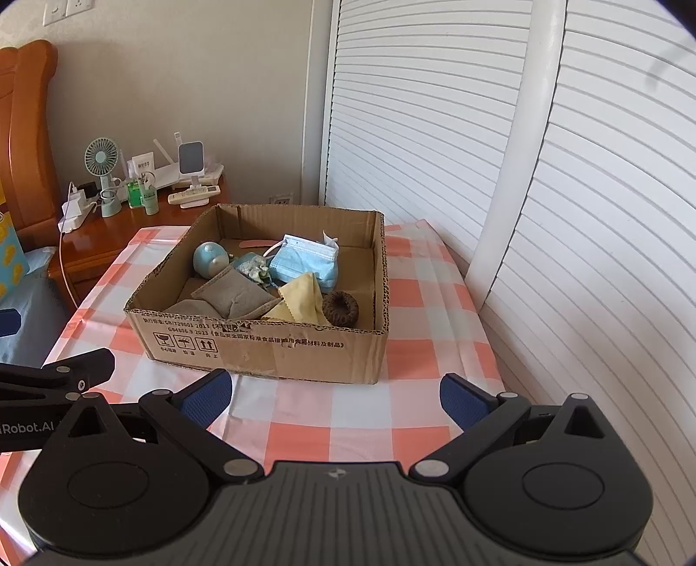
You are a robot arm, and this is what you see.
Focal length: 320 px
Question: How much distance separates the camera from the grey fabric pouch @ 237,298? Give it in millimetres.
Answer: Roughly 350 millimetres from the viewpoint.

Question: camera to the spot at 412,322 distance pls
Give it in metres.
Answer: Estimated at 0.389 metres.

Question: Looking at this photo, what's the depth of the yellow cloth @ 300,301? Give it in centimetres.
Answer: Around 35.1 centimetres.

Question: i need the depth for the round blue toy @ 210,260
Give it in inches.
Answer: I'd estimate 14.9 inches.

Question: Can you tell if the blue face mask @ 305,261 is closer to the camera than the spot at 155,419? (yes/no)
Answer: no

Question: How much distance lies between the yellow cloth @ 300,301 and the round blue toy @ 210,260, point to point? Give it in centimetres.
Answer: Estimated: 13.1 centimetres.

